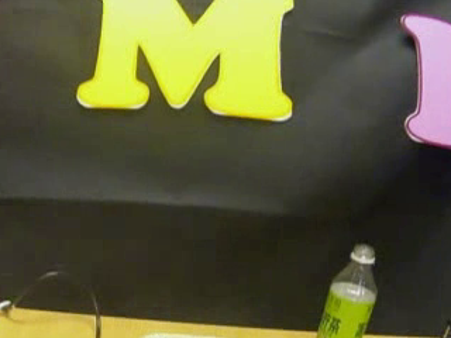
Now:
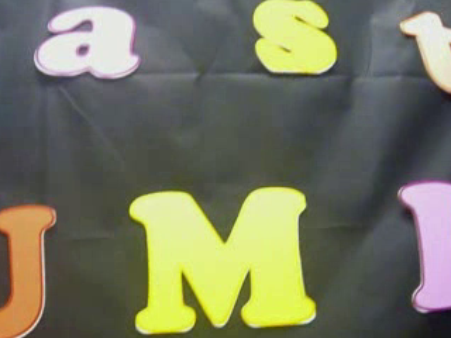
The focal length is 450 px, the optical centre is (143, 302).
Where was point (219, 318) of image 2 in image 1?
[177, 99]
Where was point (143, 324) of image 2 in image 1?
[85, 97]
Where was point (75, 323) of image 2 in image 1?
[7, 97]
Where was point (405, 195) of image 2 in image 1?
[408, 22]
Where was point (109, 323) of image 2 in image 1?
[46, 96]
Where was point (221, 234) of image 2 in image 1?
[191, 16]
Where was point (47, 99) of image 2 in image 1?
out of view
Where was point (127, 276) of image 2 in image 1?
[74, 48]
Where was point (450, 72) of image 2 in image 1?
out of view
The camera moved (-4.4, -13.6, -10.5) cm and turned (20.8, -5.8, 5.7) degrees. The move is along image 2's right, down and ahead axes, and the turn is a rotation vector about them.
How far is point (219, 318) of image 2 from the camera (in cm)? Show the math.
Match in image 1: (177, 99)
Lens distortion: too large to triangulate
Depth by eye: about 80.2 cm
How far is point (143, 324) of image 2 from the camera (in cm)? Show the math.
Match in image 1: (85, 97)
Lens distortion: too large to triangulate
Depth by eye: about 81.4 cm
